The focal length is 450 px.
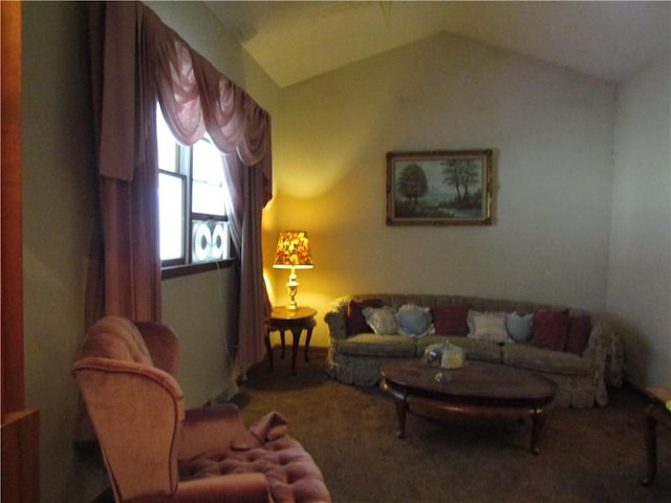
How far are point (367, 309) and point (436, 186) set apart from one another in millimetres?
1485

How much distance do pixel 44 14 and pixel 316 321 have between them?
11.2 feet

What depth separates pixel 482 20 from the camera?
4082mm

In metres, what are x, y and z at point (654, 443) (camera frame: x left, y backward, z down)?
(-1.68, -2.35, 1.01)

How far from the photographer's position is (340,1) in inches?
137

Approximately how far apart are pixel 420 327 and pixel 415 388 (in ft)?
4.21

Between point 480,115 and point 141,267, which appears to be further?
point 480,115

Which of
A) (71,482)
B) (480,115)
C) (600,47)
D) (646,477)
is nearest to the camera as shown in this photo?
(71,482)

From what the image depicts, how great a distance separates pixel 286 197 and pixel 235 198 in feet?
4.81

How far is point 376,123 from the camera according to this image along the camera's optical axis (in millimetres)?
4734

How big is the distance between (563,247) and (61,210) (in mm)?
4279

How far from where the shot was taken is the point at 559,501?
88.4 inches

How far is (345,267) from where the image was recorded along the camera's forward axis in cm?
483

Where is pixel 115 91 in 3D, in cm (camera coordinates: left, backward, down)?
(96, -195, -70)

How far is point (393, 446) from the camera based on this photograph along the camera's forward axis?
2.81 metres

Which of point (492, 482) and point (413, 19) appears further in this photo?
point (413, 19)

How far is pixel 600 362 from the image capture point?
3.45m

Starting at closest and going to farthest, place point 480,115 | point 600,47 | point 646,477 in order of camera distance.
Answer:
1. point 646,477
2. point 600,47
3. point 480,115

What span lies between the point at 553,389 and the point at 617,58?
2.92 metres

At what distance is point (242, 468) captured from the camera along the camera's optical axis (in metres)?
1.69

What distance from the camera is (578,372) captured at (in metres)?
3.44

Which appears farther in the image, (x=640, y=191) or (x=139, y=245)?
(x=640, y=191)

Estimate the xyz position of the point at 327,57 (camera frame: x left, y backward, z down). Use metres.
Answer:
(0.08, -4.46, -1.94)
